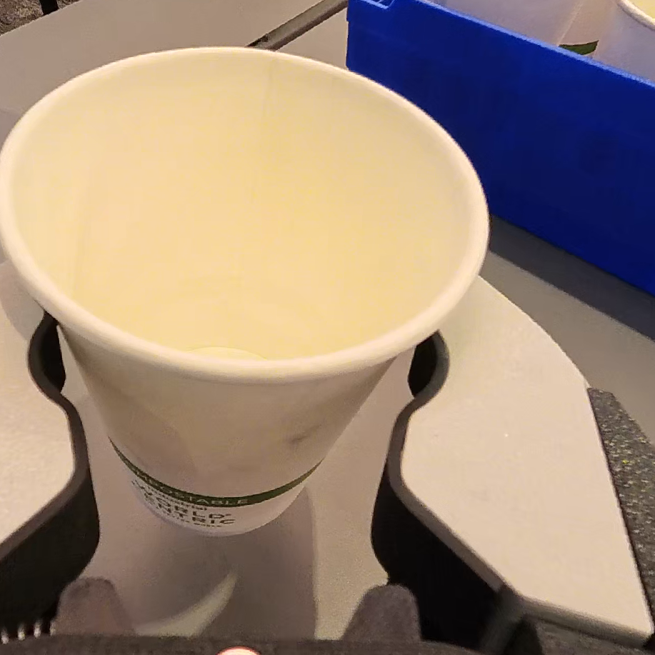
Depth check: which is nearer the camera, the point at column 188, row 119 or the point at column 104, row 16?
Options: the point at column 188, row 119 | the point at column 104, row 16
the point at column 188, row 119

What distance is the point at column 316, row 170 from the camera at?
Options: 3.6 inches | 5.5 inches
5.5 inches

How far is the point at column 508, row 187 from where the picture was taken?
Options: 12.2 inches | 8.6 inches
12.2 inches

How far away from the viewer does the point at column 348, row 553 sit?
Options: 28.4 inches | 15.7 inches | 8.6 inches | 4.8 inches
8.6 inches

